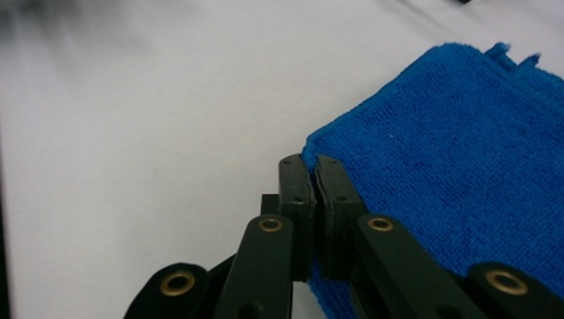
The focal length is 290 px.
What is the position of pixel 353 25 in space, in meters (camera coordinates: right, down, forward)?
(0.050, -0.093, 0.200)

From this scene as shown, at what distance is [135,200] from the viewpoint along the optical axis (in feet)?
0.515

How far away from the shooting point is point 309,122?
16.7cm

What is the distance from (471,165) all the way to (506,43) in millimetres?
101

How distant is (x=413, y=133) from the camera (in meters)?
0.146

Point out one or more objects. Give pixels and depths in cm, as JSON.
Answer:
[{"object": "blue cloth", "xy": [467, 165], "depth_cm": 12.8}]

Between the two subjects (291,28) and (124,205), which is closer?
(124,205)

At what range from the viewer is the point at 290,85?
181 mm

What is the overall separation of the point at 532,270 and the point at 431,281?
0.241 feet

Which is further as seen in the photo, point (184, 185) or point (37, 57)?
point (37, 57)

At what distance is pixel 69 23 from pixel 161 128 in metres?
0.155

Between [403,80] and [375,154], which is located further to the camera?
[403,80]

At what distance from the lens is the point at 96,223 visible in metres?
0.153

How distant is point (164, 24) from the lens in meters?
0.226

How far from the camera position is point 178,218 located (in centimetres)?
14.9

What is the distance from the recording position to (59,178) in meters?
0.169

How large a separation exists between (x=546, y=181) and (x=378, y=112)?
0.077m

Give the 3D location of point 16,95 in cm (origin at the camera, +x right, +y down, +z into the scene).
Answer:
(-19.2, -4.7, 20.8)
